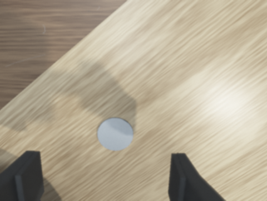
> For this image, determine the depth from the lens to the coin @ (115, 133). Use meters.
0.146 meters
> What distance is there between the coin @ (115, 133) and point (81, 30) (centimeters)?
7.0 centimeters
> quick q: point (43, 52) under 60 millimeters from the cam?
no
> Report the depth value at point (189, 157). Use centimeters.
15.6 centimeters
